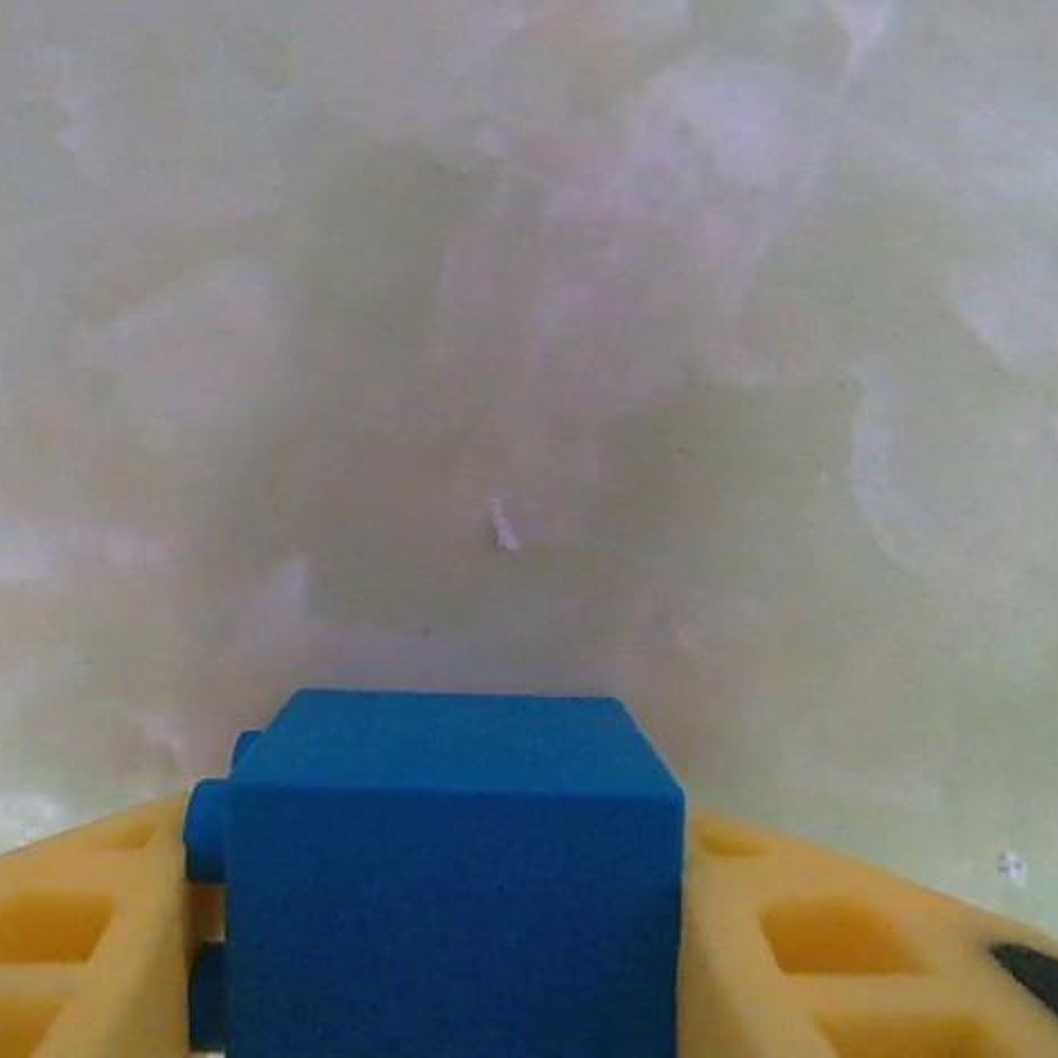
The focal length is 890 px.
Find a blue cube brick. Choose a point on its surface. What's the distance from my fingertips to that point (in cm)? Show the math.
Where the fingertips would meet: at (427, 793), depth ≈ 9.5 cm
Blue cube brick: at (450, 867), depth ≈ 7.2 cm
Ahead = object depth − fingertip depth = 7.2 − 9.5 = -2.3 cm
Right of the fingertips ≈ 0.2 cm
Down from the fingertips ≈ -0.1 cm
Total distance = √(ahead² + right² + down²) = √((-2.3)² + 0.2² + (-0.1)²) = 2.3 cm
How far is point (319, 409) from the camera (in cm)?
10.4
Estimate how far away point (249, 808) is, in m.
0.072
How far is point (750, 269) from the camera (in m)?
0.101
